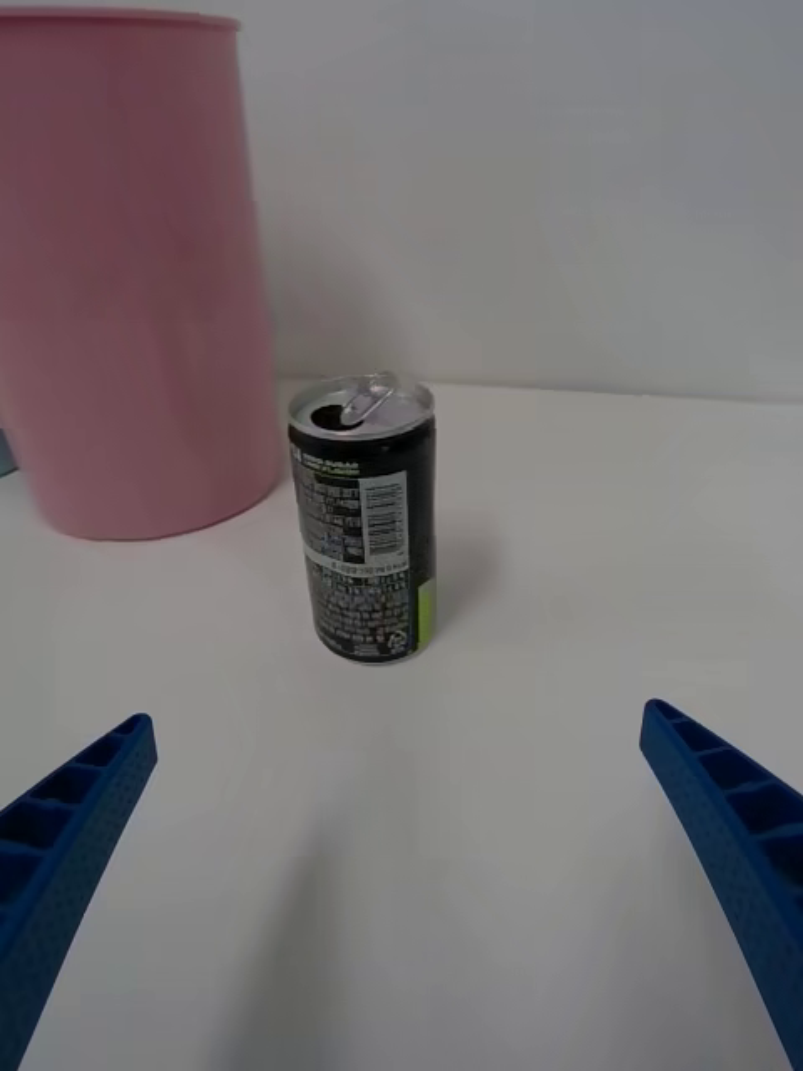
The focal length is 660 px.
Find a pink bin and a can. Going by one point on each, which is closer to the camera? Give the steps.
Pink bin: at (134, 266), depth ≈ 27.7 cm
Can: at (365, 517), depth ≈ 22.6 cm
Comparison: 22.6 < 27.7
Closer: can
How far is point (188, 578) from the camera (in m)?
0.320
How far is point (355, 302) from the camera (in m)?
0.489
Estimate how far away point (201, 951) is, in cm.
17.8
